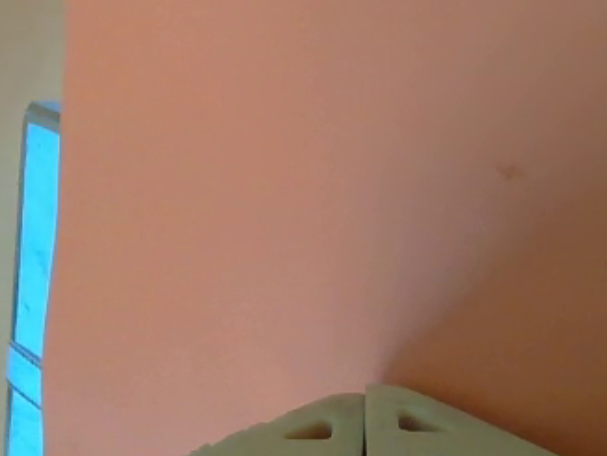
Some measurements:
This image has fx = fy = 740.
Prompt: Checking: how far is pixel (280, 107) from my camera right now? No need to be exact.
Response: From the viewpoint of this photo, pixel (280, 107) is 106 mm away.

Prompt: What depth does the camera see pixel (90, 242) at? No need to be exact.
Response: Pixel (90, 242) appears at a camera distance of 140 mm.

Prompt: Tell me the distance from the viewpoint to pixel (187, 375). No need to be exact.
Response: The image puts pixel (187, 375) at a depth of 128 mm.

Prompt: Checking: how far is pixel (123, 389) from my camera right now? No need to be exact.
Response: The camera sees pixel (123, 389) at a depth of 140 mm.

Prompt: Depth estimate for pixel (92, 60), please. No need to be exact.
Response: Relative to the camera, pixel (92, 60) sits at a depth of 131 mm.

Prompt: what is distance of pixel (95, 12) to the camera
No need to be exact.
Response: From where the picture was taken, pixel (95, 12) is about 128 mm away.

Prompt: How much distance separates the camera from pixel (97, 401)? No need to be exact.
Response: From the viewpoint of this photo, pixel (97, 401) is 146 mm away.

